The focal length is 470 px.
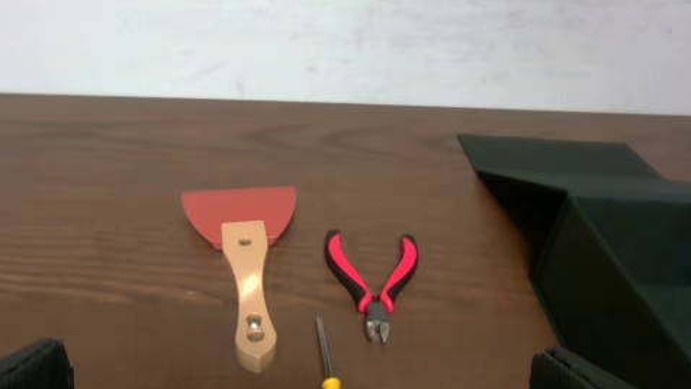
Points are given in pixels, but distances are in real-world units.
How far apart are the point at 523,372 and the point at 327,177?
246mm

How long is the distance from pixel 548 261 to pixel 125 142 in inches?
16.59

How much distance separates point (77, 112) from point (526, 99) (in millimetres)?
567

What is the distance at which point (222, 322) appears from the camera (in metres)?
0.307

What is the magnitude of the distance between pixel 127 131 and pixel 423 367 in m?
0.409

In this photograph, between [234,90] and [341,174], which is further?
[234,90]

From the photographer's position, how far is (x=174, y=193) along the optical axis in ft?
1.390

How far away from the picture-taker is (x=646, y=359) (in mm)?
244

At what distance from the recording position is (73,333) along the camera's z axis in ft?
0.940

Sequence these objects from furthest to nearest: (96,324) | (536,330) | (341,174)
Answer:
(341,174)
(536,330)
(96,324)

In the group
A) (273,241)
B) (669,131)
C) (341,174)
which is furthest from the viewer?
(669,131)

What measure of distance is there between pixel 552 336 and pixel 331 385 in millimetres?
160

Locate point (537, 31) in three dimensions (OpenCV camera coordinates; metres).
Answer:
(0.229, -0.196, 0.589)

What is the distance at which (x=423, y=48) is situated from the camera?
0.590 metres

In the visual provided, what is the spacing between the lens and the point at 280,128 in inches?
21.64

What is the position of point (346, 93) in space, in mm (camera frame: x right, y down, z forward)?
(-1, -130, 614)

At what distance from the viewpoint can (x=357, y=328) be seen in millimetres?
315

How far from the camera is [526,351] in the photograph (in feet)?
1.029

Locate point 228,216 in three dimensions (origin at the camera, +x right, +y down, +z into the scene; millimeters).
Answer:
(-96, 18, 379)

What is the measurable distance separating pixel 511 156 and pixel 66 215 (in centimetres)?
44.8

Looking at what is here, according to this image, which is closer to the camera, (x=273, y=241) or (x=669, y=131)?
(x=273, y=241)

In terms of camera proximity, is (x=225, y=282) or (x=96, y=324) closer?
(x=96, y=324)

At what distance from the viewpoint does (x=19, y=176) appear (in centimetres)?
42.2
